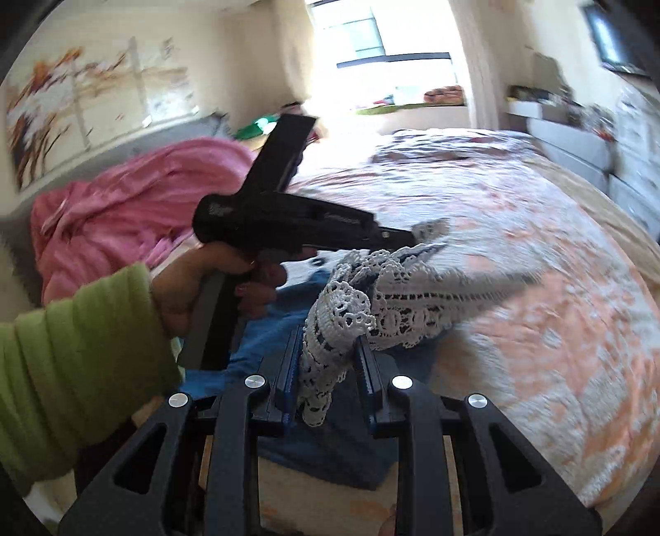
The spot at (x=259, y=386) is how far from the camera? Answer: Its depth is about 3.0 inches.
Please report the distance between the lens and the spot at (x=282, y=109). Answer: 94.8 inches, roughly.
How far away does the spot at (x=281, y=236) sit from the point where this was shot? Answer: About 6.2 inches.
